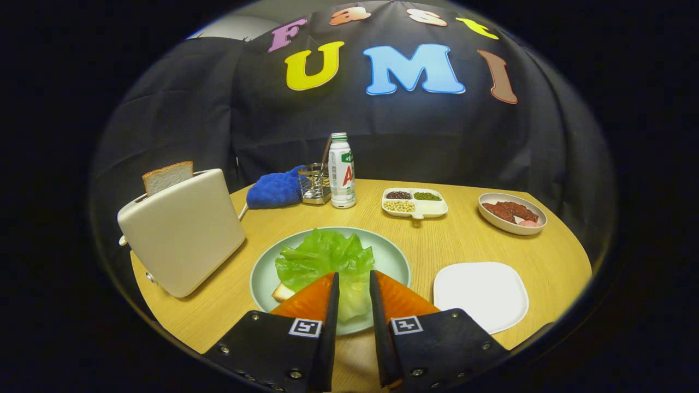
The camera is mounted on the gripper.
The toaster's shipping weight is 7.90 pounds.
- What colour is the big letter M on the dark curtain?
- Light blue
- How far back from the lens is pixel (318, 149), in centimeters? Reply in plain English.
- I'd estimate 70.9 centimeters.
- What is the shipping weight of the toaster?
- The toaster's shipping weight is 7.90 pounds.
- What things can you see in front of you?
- I can see a toaster with bread, a blue cloth, a metal container, a bottle, a divided dish, a bowl, lettuce on a plate, a square plate and letters on a dark curtain.
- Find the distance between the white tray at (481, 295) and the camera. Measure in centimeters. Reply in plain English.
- About 15.0 centimeters.
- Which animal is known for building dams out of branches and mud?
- Beavers are known for building dams out of branches and mud.
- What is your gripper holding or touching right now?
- The gripper seems to be at the lettuce on the plate, with a leaf between its fingers.
